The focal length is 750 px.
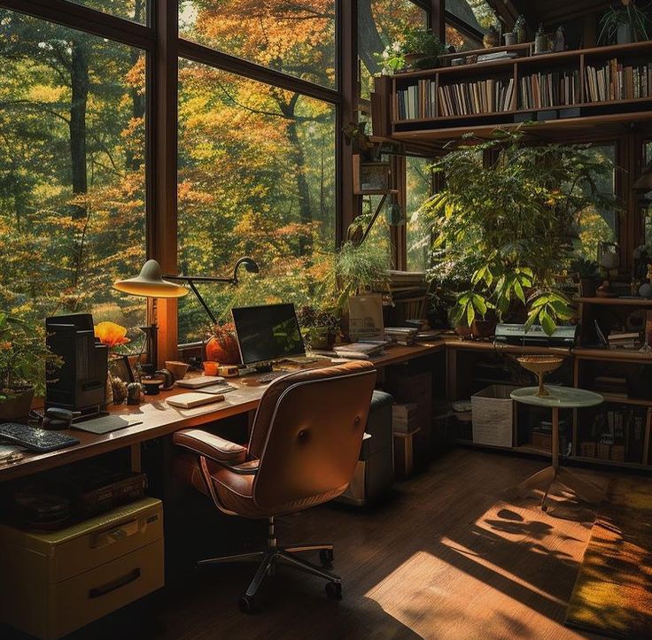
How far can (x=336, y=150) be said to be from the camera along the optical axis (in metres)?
5.29

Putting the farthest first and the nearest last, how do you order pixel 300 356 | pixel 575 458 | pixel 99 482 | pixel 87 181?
1. pixel 575 458
2. pixel 300 356
3. pixel 87 181
4. pixel 99 482

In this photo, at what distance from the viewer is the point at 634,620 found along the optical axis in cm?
284

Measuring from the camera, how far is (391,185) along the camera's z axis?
5543 millimetres

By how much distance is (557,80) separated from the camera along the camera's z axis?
16.2 ft

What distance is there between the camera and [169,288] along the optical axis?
3285 mm

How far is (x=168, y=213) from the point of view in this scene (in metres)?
3.74

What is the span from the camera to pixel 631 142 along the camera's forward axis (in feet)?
17.7

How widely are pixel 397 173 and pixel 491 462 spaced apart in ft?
7.42

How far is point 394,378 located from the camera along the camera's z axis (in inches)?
197

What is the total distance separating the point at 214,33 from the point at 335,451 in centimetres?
251

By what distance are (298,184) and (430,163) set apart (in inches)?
62.8

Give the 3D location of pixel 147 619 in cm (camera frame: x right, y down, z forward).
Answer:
(-69, 116, 288)

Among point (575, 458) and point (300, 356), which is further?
point (575, 458)

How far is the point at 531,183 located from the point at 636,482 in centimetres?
195

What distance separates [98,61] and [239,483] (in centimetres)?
202

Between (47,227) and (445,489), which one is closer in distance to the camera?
(47,227)

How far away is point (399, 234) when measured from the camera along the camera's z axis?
18.9ft

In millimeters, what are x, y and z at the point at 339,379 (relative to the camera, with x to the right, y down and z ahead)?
(52, 225, 2818)

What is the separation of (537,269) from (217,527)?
8.42 ft

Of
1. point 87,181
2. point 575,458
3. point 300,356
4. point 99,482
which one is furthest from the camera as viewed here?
point 575,458

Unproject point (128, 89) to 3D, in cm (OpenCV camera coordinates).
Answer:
(-95, -111, 358)
